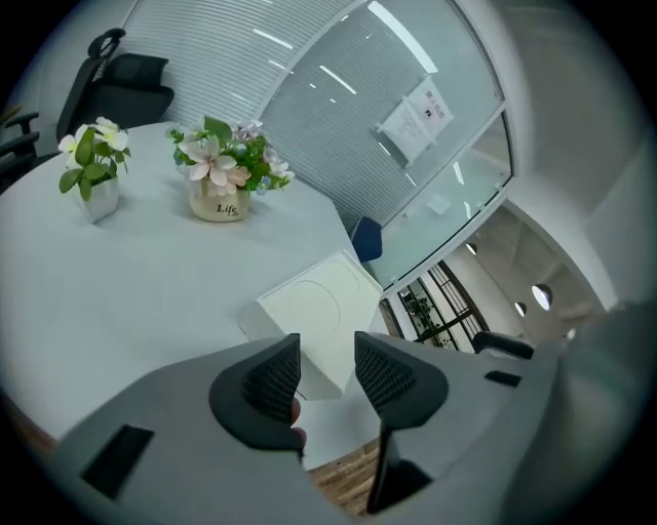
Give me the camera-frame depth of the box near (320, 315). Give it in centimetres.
It's roughly 19.6 centimetres from the lens.

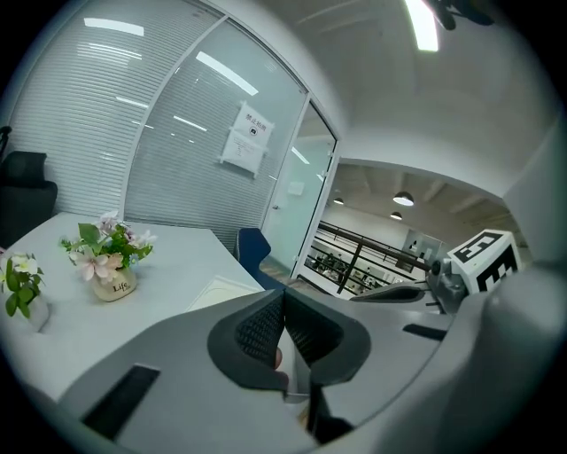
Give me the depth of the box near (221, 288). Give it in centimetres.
It's roughly 30.9 centimetres from the lens.

